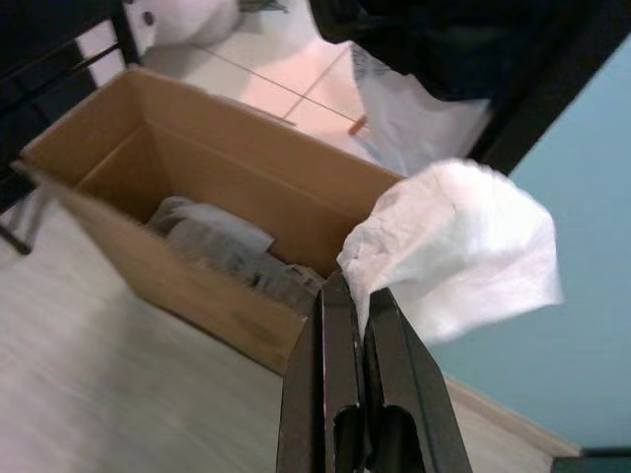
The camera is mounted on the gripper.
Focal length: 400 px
In camera coordinates, the crumpled white tissue @ (x=458, y=252) has a depth of 9.6 cm.
The image puts pixel (x=463, y=401) at a depth of 73.9 cm.
The segment joining the crumpled white tissue @ (x=458, y=252) and pixel (x=359, y=254) has a length of 2.4 cm.
From pixel (x=481, y=289) to pixel (x=463, y=401) it is 73.0 cm.
Pixel (x=147, y=298) is more remote from the camera than pixel (x=502, y=239) by 63.6 cm.
